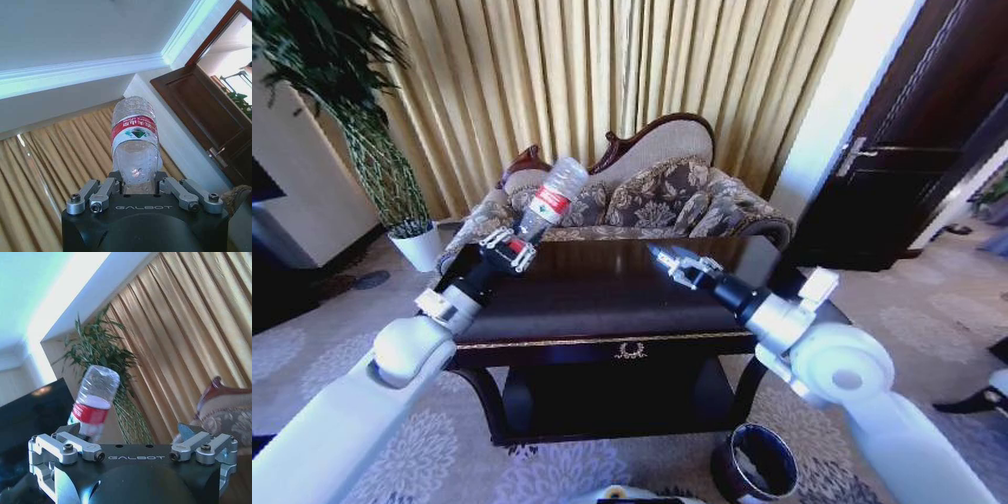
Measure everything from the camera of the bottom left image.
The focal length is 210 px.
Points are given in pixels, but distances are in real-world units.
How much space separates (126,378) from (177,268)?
133.1 centimetres

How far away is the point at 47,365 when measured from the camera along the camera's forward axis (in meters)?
2.879

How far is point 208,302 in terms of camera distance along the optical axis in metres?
2.150

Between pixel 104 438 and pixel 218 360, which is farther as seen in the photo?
pixel 104 438

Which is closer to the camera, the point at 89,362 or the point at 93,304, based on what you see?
the point at 89,362

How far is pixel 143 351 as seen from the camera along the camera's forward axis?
278.0cm

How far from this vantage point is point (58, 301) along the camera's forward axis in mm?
2354

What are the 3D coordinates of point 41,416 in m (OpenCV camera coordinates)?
(-1.024, 0.467, 2.441)

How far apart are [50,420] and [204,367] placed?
6.294 ft

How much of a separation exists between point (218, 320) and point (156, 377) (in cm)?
102.1

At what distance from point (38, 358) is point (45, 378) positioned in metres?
0.308

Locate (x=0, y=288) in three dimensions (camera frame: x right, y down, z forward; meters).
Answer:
(-1.186, -0.845, 1.898)

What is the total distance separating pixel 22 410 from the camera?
2.389 meters

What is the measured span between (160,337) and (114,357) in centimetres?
72.5

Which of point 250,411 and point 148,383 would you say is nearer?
point 250,411

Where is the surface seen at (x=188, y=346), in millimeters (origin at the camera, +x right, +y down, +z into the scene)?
(723, -364, 2416)

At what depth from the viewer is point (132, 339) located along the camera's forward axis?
2844mm

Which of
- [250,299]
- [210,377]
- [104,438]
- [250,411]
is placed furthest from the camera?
[104,438]

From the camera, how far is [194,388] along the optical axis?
2.524m

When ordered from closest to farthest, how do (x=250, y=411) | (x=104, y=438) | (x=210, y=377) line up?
(x=250, y=411), (x=210, y=377), (x=104, y=438)

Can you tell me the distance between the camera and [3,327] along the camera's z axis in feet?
8.228

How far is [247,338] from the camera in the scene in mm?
2023

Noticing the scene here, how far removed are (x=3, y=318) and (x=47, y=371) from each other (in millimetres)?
883
